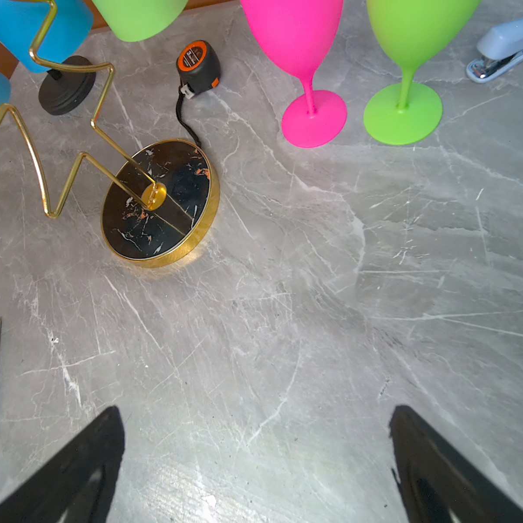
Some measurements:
Is the blue stapler @ [512, 40] positioned less than 0.17m from the arm's fingertips? (yes/no)

No.

sideways + vertical offset from gripper axis to the stem @ [402, 106]
Use meters. Use a full sentence.

The lateral and vertical move bringing the gripper in line with the stem @ [402, 106] is 0.144m to the right and 0.081m up.

how far till the fingertips are even with the stem @ [402, 106]
Use meters. Use a full sentence.

The along-axis distance from the fingertips to the stem @ [402, 106] works out to 0.268m.

How far is it from the fingertips to the tape measure @ [198, 64]? Use meters. Use a full sentence.

Distance from the claw tips to the tape measure @ [198, 64] is estimated at 0.406m.

